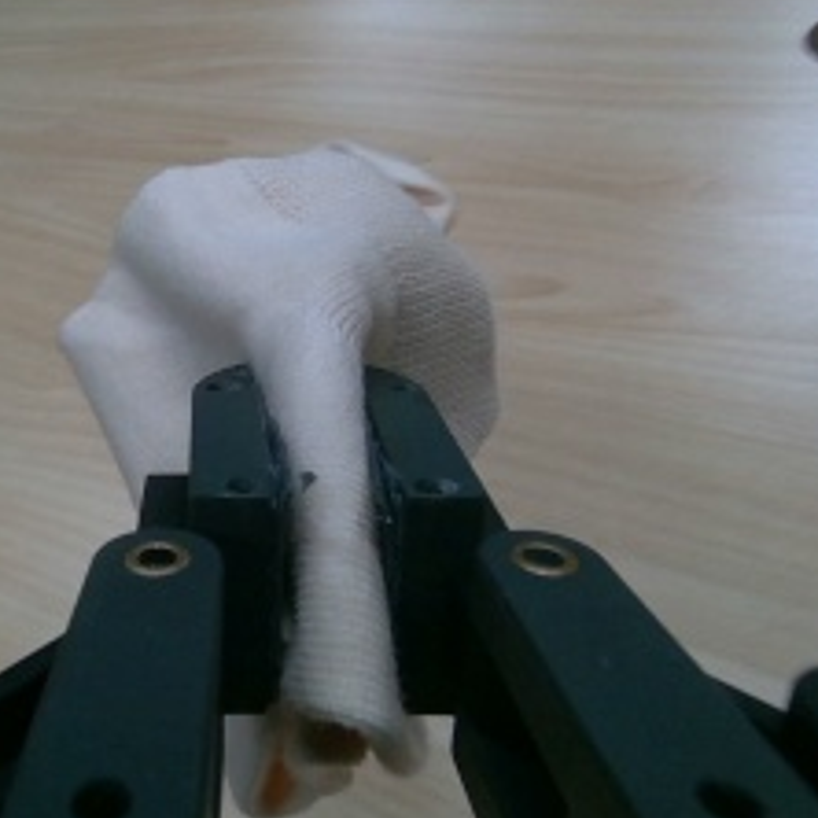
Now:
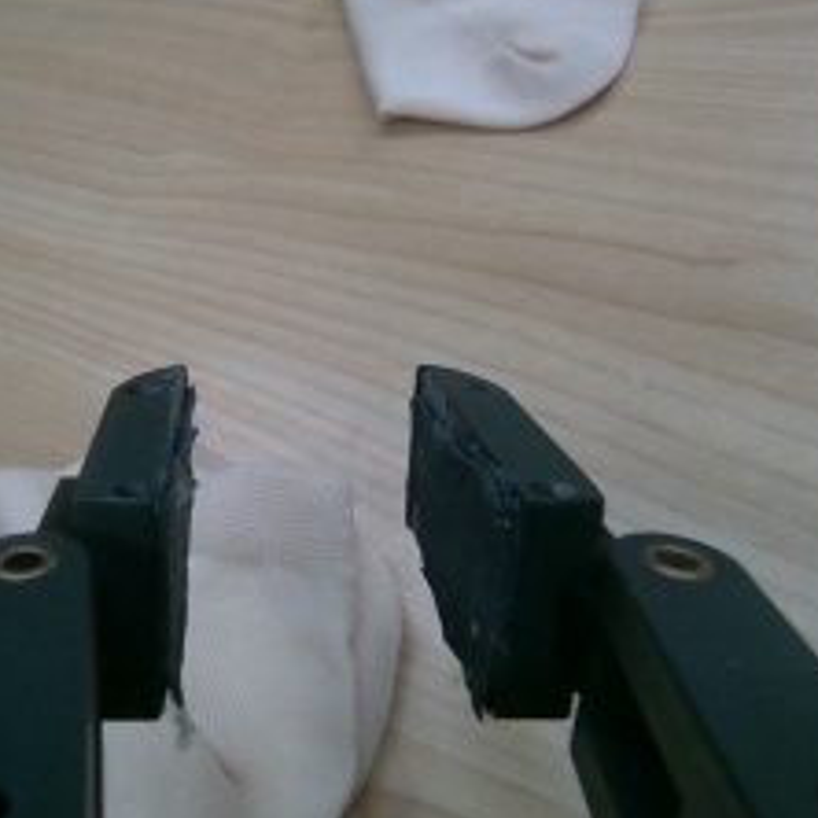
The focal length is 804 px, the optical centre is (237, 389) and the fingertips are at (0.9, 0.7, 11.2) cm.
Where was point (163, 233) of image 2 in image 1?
[46, 466]
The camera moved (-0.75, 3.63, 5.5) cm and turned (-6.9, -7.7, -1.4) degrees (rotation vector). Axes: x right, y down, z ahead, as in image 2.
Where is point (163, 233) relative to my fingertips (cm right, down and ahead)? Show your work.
In image 1: (46, 466)
Lens distortion: small
Without the rotation = (46, 466) rotated by (6.9, 7.7, 1.4) degrees = (157, 365)
Disparity in y = 365 - 233 = 132 px
Pixels from centre = 365 - 389 = -24 px
Depth = (focal length × move down - pixels from centre × move ahead) / disparity = (804 × 3.63 - (-24) × 5.5) / 132 = (2918.52 - (-132)) / 132 = 3050.52 / 132 = 23.1 cm
Right of the camera = (x - centre x) × depth / focal length = (163 - 237) × 23.1 / 804 = -2.1 cm
Down from the camera = (y - centre y) × depth / focal length = (233 - 389) × 23.1 / 804 = -4.5 cm
From the fingertips = (right, down, depth) - fingertips = (-2.1, -4.5, 23.1) - (0.9, 0.7, 11.2) = (-3.0, -5.2, 11.9) cm
Between the fingers? no
